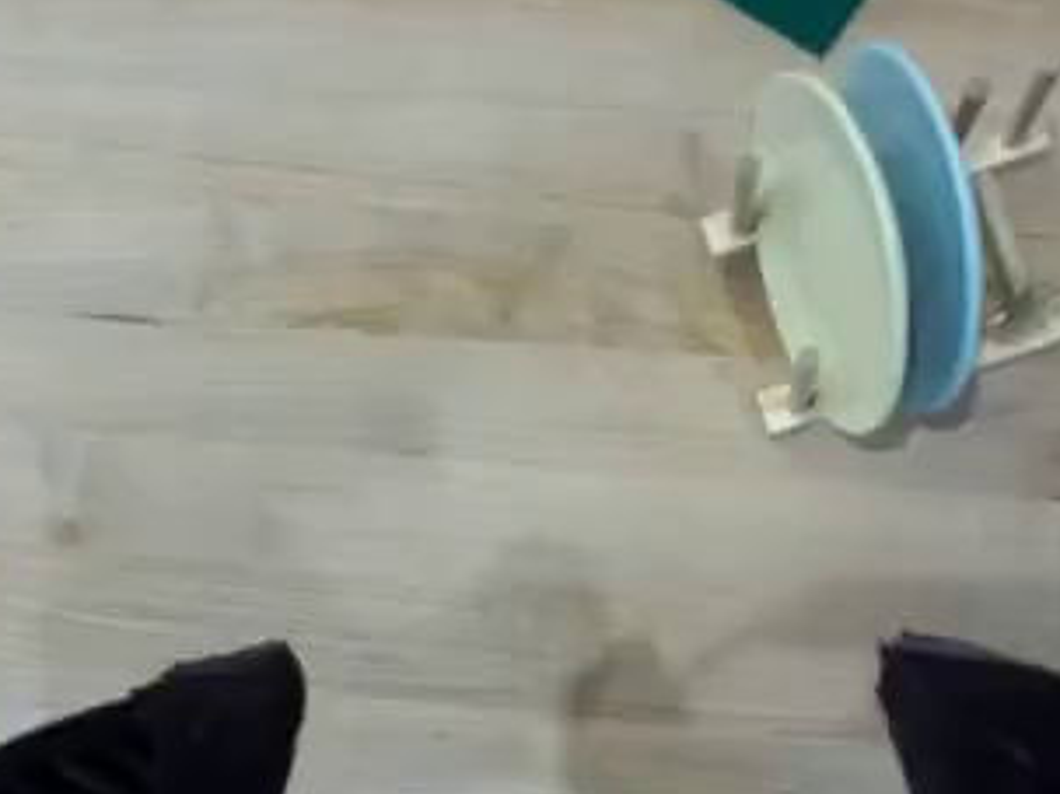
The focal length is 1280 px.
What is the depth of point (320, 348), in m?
0.49
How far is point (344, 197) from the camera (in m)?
0.49
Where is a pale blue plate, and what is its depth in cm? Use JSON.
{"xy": [890, 92], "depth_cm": 37.3}
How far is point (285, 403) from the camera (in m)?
0.49
